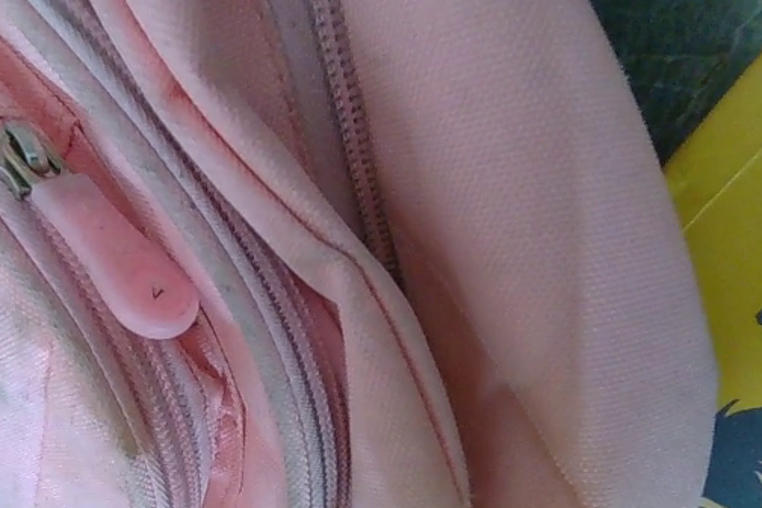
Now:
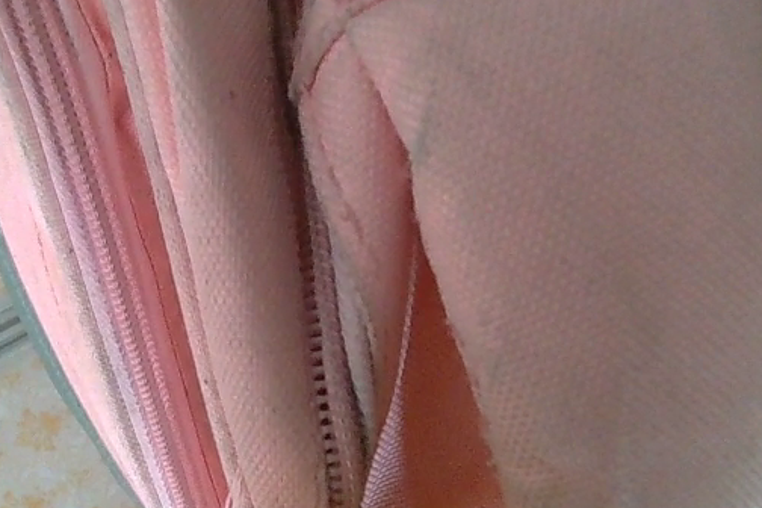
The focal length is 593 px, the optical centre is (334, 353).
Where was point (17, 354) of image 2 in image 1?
out of view
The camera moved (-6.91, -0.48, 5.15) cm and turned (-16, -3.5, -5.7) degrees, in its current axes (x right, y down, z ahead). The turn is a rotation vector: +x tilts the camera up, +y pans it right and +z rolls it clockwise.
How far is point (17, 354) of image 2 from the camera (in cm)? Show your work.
Same point in image 1: out of view, so can't triangulate
Depth by eye ≈ 69.7 cm
